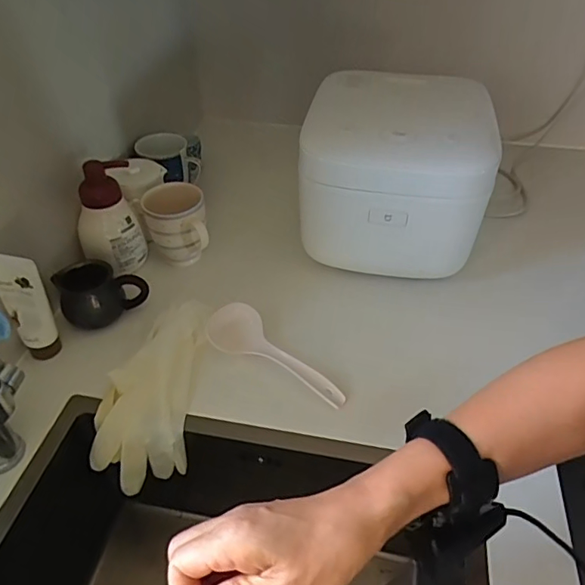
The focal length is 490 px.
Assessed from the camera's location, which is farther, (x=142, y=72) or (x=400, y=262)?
(x=142, y=72)

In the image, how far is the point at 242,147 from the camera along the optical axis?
1093mm

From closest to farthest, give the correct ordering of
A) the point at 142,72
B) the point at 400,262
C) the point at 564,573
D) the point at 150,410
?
the point at 564,573, the point at 150,410, the point at 400,262, the point at 142,72

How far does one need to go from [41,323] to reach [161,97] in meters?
0.617

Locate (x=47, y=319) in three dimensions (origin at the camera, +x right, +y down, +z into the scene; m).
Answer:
(-0.280, 0.031, 0.565)

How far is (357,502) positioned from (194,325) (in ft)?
1.187

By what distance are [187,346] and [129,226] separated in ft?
0.629

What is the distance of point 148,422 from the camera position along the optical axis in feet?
1.727

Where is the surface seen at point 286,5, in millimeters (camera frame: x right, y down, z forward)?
(-10, -436, 748)

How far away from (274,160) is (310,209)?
0.506 metres

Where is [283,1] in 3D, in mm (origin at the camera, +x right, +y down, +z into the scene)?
(-14, -440, 744)

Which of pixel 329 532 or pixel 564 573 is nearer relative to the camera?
pixel 329 532

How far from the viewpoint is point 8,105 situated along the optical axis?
527 mm

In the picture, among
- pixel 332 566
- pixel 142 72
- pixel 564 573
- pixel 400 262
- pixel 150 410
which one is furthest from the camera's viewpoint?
pixel 142 72

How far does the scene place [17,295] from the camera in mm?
539

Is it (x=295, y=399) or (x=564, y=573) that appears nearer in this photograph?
(x=564, y=573)

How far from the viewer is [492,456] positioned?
0.319 meters

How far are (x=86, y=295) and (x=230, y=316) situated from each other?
0.184 metres

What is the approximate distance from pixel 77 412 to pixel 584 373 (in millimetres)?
500

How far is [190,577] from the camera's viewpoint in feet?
0.949

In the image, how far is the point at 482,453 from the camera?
31.8cm

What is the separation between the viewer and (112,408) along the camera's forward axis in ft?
1.757

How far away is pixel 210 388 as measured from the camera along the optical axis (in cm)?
56.4
